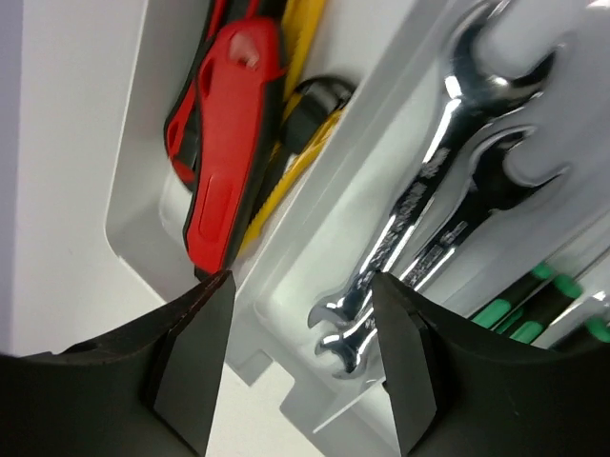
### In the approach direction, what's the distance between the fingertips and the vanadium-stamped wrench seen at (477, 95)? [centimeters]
About 4.4 centimetres.

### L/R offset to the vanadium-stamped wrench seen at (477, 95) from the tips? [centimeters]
Something like 6.4 centimetres to the right.

